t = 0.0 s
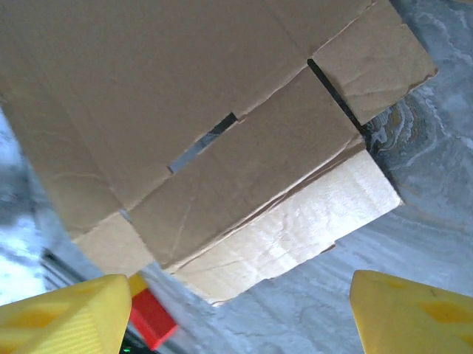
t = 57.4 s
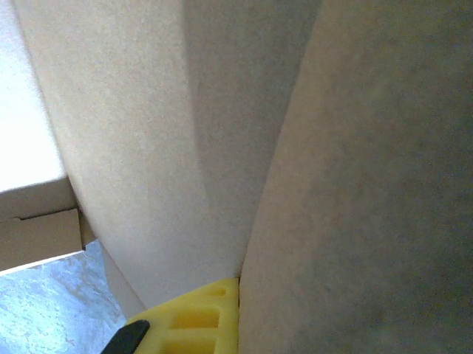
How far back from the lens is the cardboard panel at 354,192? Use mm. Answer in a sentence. The cardboard panel at 354,192 has a depth from the camera of 46 millimetres.
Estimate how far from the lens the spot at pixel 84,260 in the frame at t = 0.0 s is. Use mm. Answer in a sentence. The image puts the spot at pixel 84,260 in the frame at t = 0.0 s at a depth of 464 millimetres.
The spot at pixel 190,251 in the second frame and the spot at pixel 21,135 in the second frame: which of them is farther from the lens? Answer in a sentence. Checking the spot at pixel 190,251 in the second frame against the spot at pixel 21,135 in the second frame, the farther from the camera turns out to be the spot at pixel 21,135 in the second frame.
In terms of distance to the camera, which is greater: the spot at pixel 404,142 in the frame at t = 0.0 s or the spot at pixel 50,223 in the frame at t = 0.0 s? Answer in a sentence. Of the spot at pixel 404,142 in the frame at t = 0.0 s and the spot at pixel 50,223 in the frame at t = 0.0 s, the more distant from the viewpoint is the spot at pixel 50,223 in the frame at t = 0.0 s.
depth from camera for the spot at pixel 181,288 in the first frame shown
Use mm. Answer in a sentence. The spot at pixel 181,288 in the first frame shown is at a depth of 323 millimetres.
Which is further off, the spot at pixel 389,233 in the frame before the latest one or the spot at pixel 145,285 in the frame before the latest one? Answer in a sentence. As for the spot at pixel 389,233 in the frame before the latest one and the spot at pixel 145,285 in the frame before the latest one, the farther away is the spot at pixel 145,285 in the frame before the latest one.
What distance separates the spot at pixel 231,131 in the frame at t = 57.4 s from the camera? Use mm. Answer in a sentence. The spot at pixel 231,131 in the frame at t = 57.4 s lies at roughly 74 millimetres from the camera.
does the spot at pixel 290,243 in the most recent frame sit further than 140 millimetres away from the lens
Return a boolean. false
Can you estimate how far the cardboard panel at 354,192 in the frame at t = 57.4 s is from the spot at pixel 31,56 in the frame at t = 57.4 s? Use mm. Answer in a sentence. The 3D distance between the spot at pixel 31,56 in the frame at t = 57.4 s and the cardboard panel at 354,192 in the frame at t = 57.4 s comes to 240 millimetres.
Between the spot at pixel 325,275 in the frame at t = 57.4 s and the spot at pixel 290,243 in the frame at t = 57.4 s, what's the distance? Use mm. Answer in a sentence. The distance from the spot at pixel 325,275 in the frame at t = 57.4 s to the spot at pixel 290,243 in the frame at t = 57.4 s is 11 millimetres.
